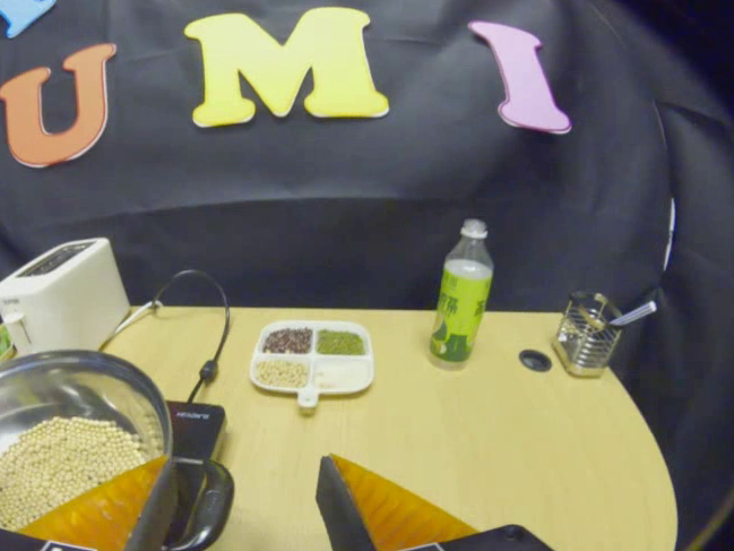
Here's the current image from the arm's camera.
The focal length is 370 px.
Q1. Which is at less depth: pixel (267,58) or pixel (70,513)?
A1. I'd say pixel (70,513).

Q2. Report the point-to-point distance between pixel (312,273) and pixel (176,170). Report lengths in centimetres. A rough figure will do.
A2. Best guess: 35 centimeters.

Q3. From this vantage point, how far off is pixel (176,170)? Report lengths in centimetres. A rough figure will do.
A3. Close to 59 centimeters.

Q4. How far from the camera would you say pixel (140,381) is? Report lengths in centimetres. A rough figure will do.
A4. Maybe 23 centimeters.

Q5. Please tell me the depth of pixel (282,192) as seen from the camera. Report lengths in centimetres. A rough figure will do.
A5. Depth: 64 centimeters.

Q6. what is distance of pixel (312,273) to the camera
Report lengths in centimetres. A rough figure will do.
A6. Its depth is about 70 centimeters.

